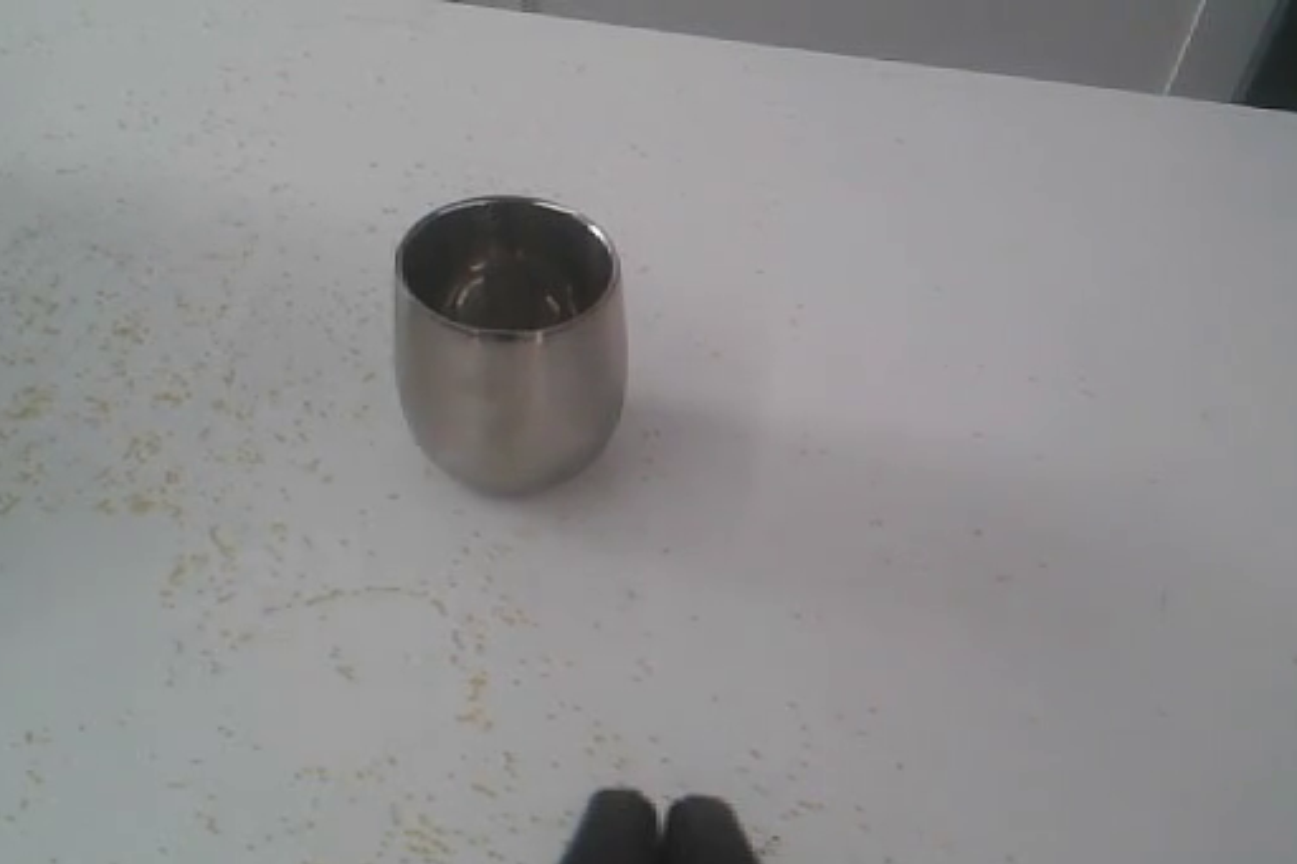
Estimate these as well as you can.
Give me the width of the steel cup at 507,343, please.
A: 0.070 m
B: 0.033 m
C: 0.016 m
D: 0.147 m
=> A
Say the depth of the steel cup at 507,343.
A: 0.356 m
B: 0.178 m
=> A
